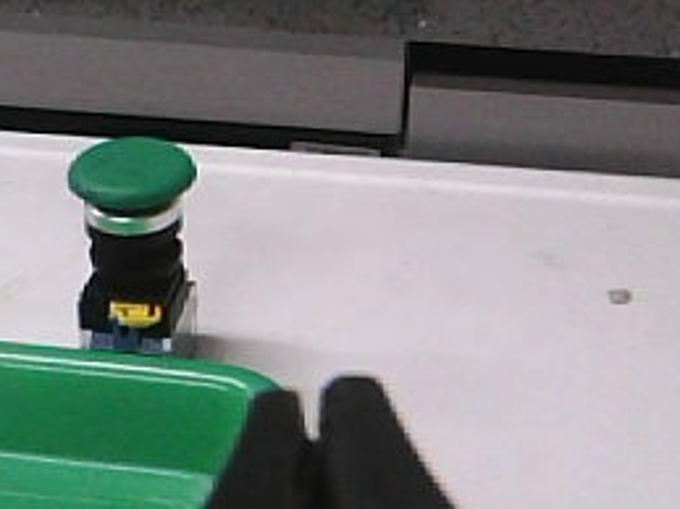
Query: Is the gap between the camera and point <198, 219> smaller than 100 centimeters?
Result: yes
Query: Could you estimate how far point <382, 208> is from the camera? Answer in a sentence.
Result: It's roughly 52.3 centimeters from the lens.
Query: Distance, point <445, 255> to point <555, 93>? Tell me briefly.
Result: About 9.8 centimeters, straight-line.
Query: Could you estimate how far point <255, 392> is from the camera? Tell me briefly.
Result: 38.0 centimeters, roughly.
